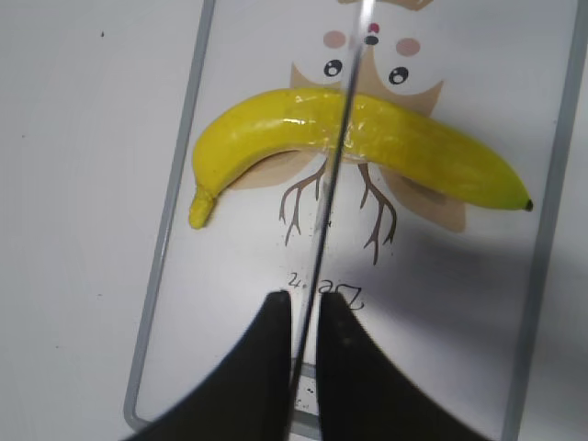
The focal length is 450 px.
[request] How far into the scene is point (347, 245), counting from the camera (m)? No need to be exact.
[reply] 0.25 meters
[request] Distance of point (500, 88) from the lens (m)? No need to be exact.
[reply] 0.23 meters
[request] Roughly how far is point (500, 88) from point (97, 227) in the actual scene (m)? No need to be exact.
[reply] 0.24 meters
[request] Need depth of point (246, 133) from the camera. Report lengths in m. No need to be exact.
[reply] 0.23 meters
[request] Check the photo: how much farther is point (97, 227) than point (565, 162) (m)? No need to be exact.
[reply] 0.06 meters
